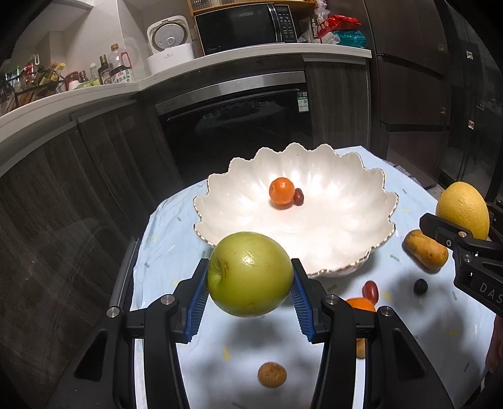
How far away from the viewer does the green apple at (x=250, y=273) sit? 85mm, roughly.
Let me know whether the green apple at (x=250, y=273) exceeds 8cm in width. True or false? False.
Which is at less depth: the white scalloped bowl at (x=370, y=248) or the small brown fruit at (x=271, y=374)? The small brown fruit is closer.
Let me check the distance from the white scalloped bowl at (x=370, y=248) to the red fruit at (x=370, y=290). The distance is about 52mm.
